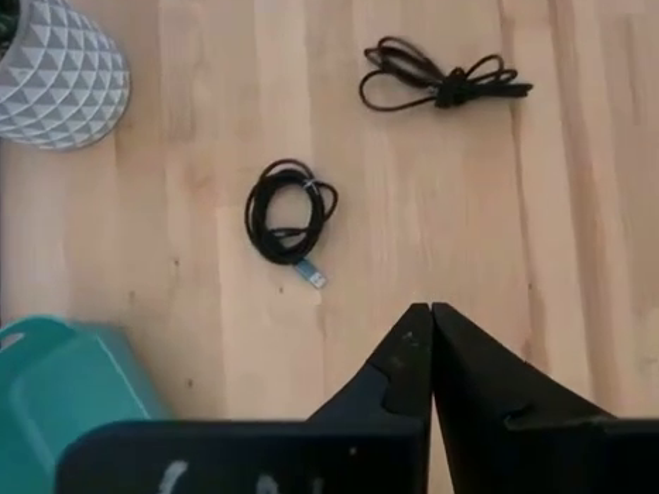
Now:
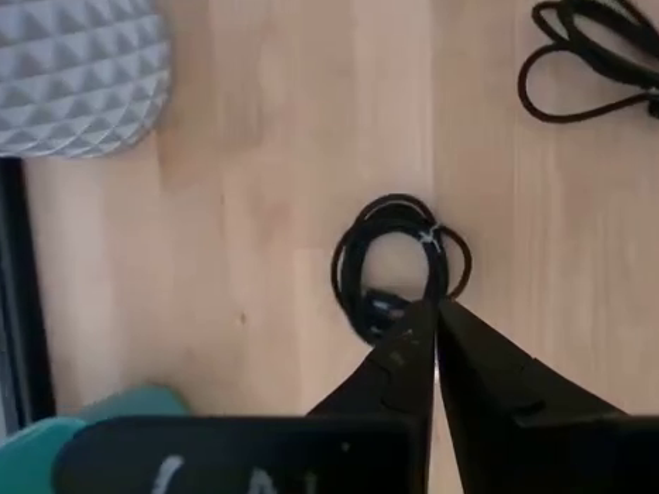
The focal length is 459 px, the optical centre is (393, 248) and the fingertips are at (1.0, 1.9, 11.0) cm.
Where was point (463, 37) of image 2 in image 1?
[326, 66]
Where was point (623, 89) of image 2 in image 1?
[419, 94]
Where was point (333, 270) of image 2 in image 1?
[246, 215]
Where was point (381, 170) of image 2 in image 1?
[278, 147]
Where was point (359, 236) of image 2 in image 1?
[263, 188]
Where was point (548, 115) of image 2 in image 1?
[378, 107]
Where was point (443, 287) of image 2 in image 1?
[321, 213]
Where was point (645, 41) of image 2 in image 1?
[427, 68]
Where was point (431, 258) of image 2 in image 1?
[312, 197]
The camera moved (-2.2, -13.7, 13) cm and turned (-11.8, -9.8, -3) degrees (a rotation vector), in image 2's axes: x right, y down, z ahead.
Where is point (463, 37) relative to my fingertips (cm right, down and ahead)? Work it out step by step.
In image 1: (326, 66)
Lens distortion: small
With the camera's turn undone = (326, 66) rotated by (11.8, 9.8, 3) degrees = (415, -54)
Disparity in y = -54 - 37 = -91 px
Pixels from centre = -54 - 248 = -302 px
Depth = (focal length * move down - pixels from centre * move ahead) / disparity = (459 * (-13.7) - (-302) * 13) / (-91) = (-6288.3 - (-3926)) / (-91) = -2362.3 / (-91) = 26.0 cm
Right of the camera = (x - centre x) * depth / focal length = (463 - 393) * 26.0 / 459 = 4.0 cm
Down from the camera = (y - centre y) * depth / focal length = (37 - 248) * 26.0 / 459 = -12.0 cm
From the fingertips = (right, down, depth) - fingertips = (4.0, -12.0, 26.0) - (1.0, 1.9, 11.0) = (3.0, -13.9, 15.0) cm
Between the fingers? no
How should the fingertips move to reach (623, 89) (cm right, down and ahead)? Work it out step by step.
In image 1: (419, 94)
Lens distortion: small
With the camera's turn undone = (419, 94) rotated by (11.8, 9.8, 3) degrees = (518, -23)
Disparity in y = -23 - 89 = -112 px
Pixels from centre = -23 - 248 = -271 px
Depth = (focal length * move down - pixels from centre * move ahead) / disparity = (459 * (-13.7) - (-271) * 13) / (-112) = (-6288.3 - (-3523)) / (-112) = -2765.3 / (-112) = 24.7 cm
Right of the camera = (x - centre x) * depth / focal length = (623 - 393) * 24.7 / 459 = 12.4 cm
Down from the camera = (y - centre y) * depth / focal length = (89 - 248) * 24.7 / 459 = -8.6 cm
From the fingertips = (right, down, depth) - fingertips = (12.4, -8.6, 24.7) - (1.0, 1.9, 11.0) = (11.4, -10.5, 13.7) cm
Between the fingers? no
